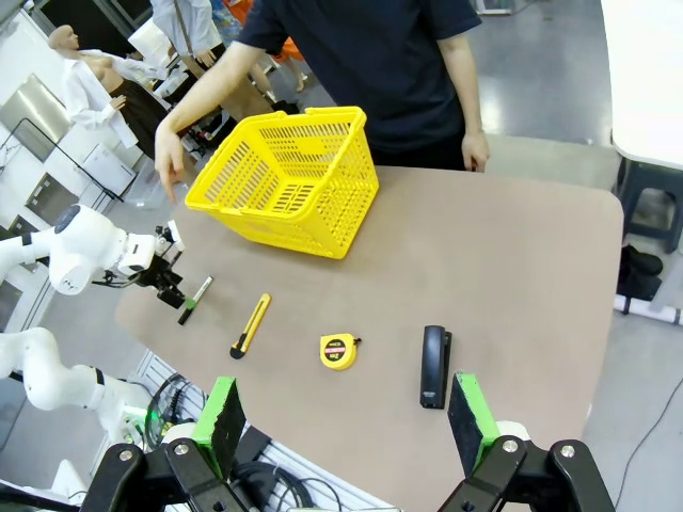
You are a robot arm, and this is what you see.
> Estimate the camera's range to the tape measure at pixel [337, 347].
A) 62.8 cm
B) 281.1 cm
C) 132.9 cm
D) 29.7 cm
A
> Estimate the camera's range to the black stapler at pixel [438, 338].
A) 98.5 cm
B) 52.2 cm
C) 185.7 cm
B
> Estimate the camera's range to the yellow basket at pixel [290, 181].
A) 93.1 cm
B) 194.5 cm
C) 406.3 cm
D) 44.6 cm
A
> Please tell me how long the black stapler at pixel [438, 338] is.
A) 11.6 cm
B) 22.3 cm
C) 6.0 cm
A
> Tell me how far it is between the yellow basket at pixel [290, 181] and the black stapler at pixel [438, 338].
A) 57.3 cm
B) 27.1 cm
A
